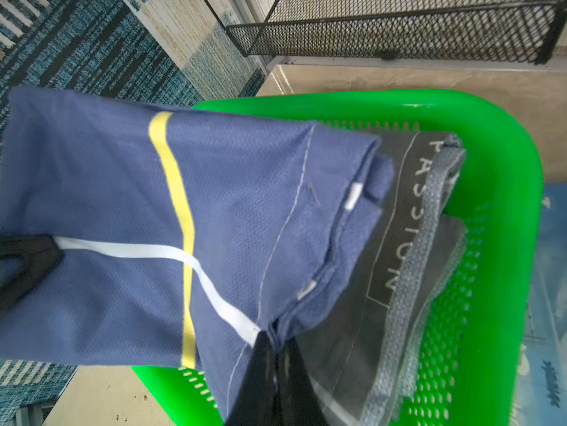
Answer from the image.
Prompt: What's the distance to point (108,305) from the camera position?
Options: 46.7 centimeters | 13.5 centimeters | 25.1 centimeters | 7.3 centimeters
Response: 13.5 centimeters

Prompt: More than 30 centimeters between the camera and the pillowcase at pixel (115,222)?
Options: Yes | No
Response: No

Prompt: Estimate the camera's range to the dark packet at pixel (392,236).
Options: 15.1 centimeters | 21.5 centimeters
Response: 15.1 centimeters

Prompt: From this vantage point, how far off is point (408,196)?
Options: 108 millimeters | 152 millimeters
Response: 152 millimeters

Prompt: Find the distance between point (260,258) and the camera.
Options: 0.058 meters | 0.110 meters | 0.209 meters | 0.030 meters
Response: 0.110 meters

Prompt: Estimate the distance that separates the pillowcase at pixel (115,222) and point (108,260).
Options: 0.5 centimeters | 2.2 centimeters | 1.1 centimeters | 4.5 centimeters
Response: 2.2 centimeters

